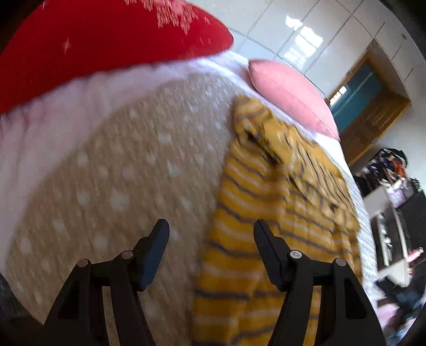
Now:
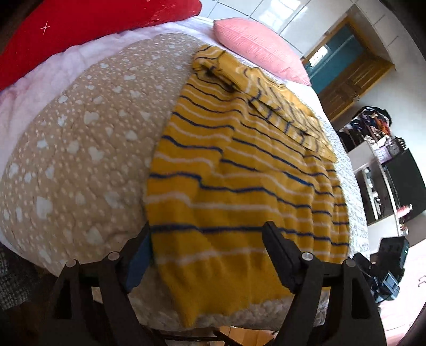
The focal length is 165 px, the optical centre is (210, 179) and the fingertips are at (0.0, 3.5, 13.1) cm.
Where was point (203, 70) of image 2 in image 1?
[245, 133]
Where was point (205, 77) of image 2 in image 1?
[247, 142]
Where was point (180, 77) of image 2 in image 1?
[221, 142]
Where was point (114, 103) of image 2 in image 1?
[148, 182]
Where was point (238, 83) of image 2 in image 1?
[282, 157]
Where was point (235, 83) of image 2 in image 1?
[279, 157]
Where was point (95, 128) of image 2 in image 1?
[126, 220]
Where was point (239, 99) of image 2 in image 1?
[283, 178]
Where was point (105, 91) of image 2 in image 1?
[136, 160]
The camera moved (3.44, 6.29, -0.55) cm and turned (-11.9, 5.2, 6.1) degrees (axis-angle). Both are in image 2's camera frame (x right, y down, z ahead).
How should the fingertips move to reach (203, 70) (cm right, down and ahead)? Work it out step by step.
In image 1: (245, 133)
Lens distortion: too large to triangulate
Estimated depth ≈ 22.4 cm
Right of the camera ≈ -1.3 cm
Down from the camera ≈ -17.6 cm
From the fingertips = (right, down, depth) - fingertips = (-1.3, -17.6, 22.4) - (0.0, 3.5, 13.1) = (-1.3, -21.1, 9.3) cm
Between the fingers? no
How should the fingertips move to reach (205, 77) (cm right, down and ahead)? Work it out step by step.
In image 1: (247, 142)
Lens distortion: too large to triangulate
Estimated depth ≈ 22.0 cm
Right of the camera ≈ -0.8 cm
Down from the camera ≈ -15.8 cm
From the fingertips = (right, down, depth) - fingertips = (-0.8, -15.8, 22.0) - (0.0, 3.5, 13.1) = (-0.8, -19.3, 8.9) cm
Between the fingers? no
